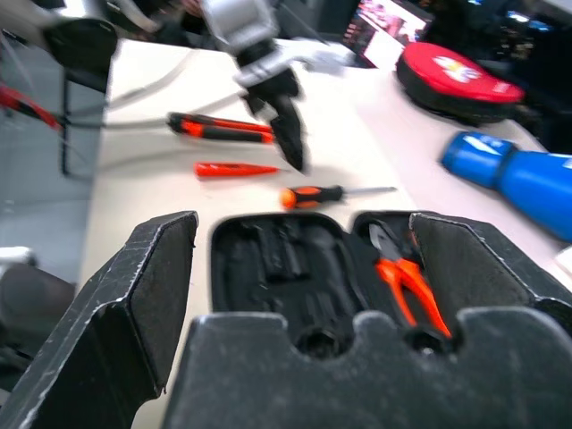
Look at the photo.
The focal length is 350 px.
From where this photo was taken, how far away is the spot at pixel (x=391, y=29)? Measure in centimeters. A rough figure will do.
95 centimeters

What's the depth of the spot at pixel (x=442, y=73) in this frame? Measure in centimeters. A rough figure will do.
64 centimeters

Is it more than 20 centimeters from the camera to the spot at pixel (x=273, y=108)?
yep

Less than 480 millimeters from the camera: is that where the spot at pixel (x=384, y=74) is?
nope

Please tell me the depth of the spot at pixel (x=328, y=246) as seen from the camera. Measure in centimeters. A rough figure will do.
36 centimeters

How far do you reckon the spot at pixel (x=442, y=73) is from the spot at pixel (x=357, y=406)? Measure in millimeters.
724 millimeters

